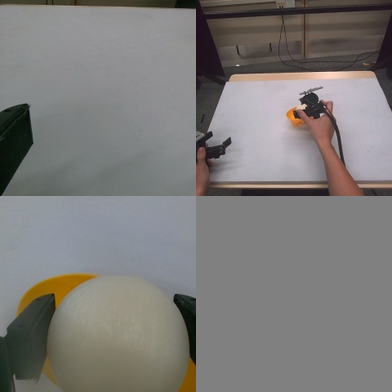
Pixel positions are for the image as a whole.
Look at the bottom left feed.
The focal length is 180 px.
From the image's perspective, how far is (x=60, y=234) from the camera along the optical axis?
0.712 ft

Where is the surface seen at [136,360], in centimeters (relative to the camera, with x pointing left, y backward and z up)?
(-1.4, -6.4, -2.4)

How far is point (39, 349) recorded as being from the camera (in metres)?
0.074

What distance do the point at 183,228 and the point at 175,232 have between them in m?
0.011

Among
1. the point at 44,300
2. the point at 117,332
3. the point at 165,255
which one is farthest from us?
the point at 165,255

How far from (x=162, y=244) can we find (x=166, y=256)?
17 mm

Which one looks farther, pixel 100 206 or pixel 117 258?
pixel 100 206

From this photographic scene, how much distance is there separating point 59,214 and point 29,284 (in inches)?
4.18

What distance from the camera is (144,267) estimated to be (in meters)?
0.188

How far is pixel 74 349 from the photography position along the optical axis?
67 millimetres

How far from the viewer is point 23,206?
0.807 feet

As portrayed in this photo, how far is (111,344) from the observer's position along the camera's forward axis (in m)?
0.065

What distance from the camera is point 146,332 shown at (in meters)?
0.067

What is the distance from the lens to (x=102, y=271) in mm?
189

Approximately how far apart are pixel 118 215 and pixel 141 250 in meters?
0.061

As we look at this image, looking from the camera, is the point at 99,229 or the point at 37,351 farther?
the point at 99,229

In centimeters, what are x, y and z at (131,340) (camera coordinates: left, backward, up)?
(-1.2, -6.5, -1.7)

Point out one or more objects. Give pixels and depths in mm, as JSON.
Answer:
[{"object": "orange bowl", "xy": [47, 288], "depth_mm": 118}, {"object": "white ball", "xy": [117, 335], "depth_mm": 65}]
